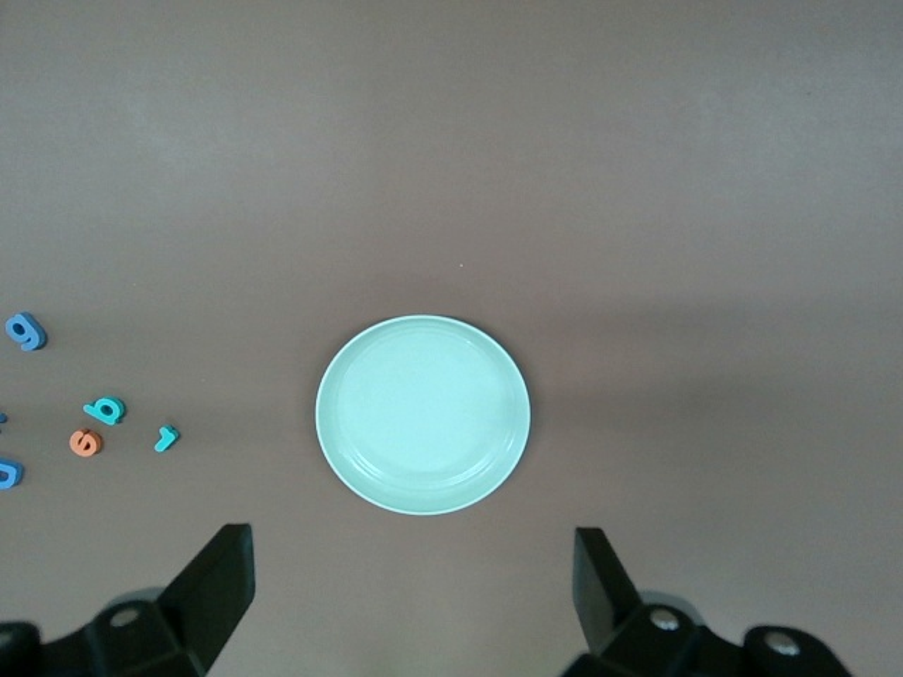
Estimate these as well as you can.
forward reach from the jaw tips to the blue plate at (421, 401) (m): 0.356
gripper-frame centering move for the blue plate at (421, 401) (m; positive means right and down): -0.018, 0.039
